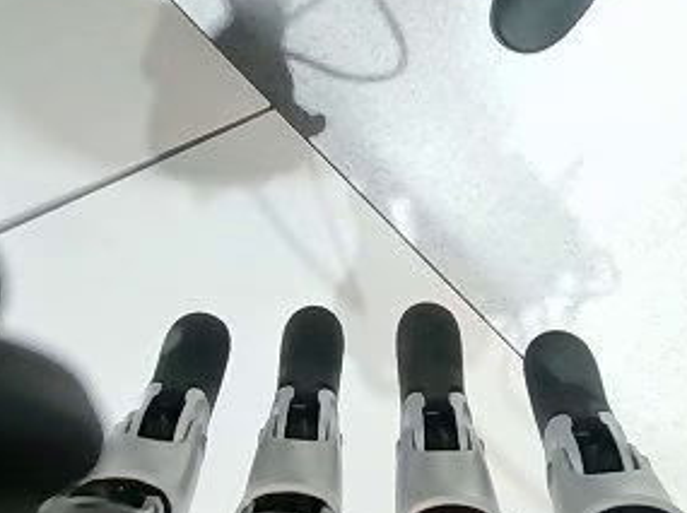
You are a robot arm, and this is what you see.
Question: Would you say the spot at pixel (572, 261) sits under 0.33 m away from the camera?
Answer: No.

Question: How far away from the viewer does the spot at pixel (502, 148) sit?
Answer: I'd say 0.600 m.

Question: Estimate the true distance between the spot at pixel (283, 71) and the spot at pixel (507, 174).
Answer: roughly 0.202 m

